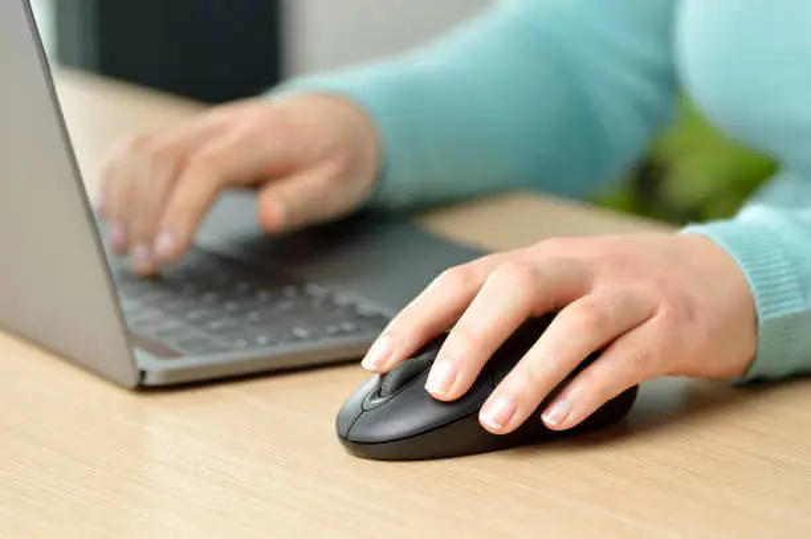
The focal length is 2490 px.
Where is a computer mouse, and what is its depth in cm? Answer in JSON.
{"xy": [452, 424], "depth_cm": 83.7}
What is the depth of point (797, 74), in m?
1.062
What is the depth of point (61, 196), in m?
0.862
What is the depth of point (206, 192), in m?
1.083
